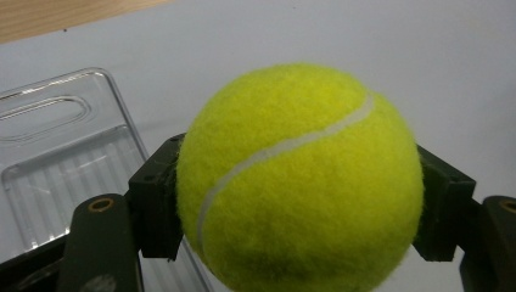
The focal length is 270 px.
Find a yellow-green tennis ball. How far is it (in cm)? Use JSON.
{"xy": [301, 183], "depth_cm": 5.5}
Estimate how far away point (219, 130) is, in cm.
6.2
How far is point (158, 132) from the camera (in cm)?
22.6
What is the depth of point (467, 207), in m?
0.073
